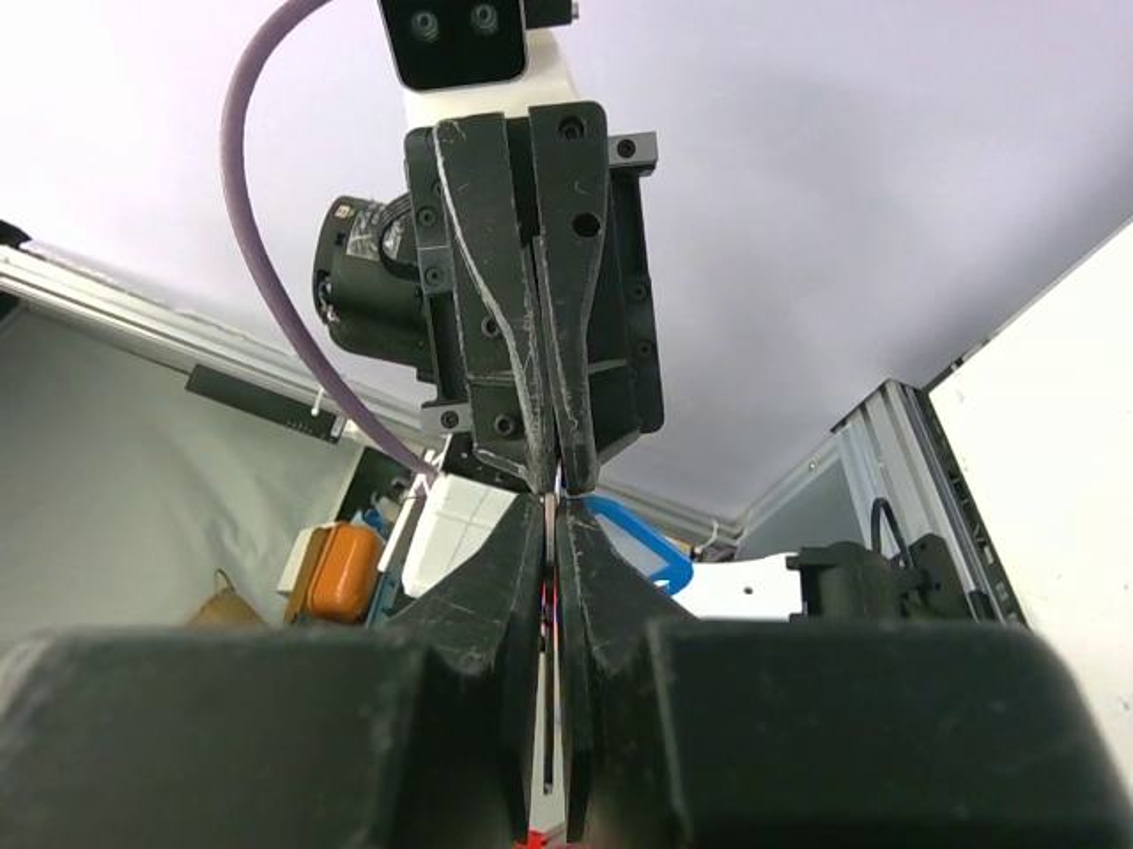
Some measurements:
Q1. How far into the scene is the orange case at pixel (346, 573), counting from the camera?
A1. ~2422 mm

